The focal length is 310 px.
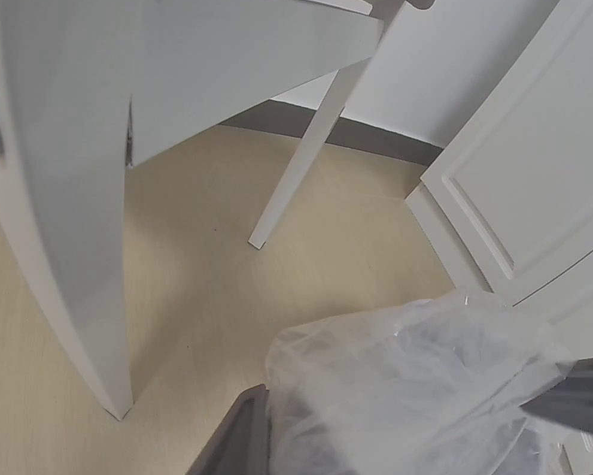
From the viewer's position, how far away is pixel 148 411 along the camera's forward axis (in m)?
0.307

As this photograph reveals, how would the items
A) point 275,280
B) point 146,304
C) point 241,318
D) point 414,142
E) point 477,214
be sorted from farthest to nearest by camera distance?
1. point 414,142
2. point 477,214
3. point 275,280
4. point 241,318
5. point 146,304

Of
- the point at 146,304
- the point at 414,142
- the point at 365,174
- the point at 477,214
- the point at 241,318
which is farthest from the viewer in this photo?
the point at 414,142

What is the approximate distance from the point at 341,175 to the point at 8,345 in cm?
76.8

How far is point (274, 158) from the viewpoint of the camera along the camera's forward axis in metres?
0.723

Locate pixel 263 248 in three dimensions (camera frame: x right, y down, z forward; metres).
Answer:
(-0.057, 0.020, 0.538)

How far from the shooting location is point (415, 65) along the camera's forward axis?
745 millimetres

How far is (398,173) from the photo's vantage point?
0.981 meters

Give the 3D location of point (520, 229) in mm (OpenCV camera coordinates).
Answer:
(475, -16, 582)

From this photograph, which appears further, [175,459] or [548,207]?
[548,207]

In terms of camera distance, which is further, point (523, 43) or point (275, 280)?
point (523, 43)

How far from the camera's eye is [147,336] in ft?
1.179

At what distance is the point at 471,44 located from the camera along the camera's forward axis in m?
0.721

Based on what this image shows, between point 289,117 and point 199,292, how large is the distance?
0.530 meters

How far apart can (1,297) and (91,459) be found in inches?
9.06

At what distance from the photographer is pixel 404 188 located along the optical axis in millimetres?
928

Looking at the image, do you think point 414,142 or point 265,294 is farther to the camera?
point 414,142

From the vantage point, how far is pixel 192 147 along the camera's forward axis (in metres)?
0.621

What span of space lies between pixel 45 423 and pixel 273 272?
0.386m

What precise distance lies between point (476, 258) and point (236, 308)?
557 mm

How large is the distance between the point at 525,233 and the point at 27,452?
2.861 ft

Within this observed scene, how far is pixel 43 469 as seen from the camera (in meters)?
0.212

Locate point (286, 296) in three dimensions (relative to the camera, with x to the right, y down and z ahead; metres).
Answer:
(-0.016, 0.095, 0.498)
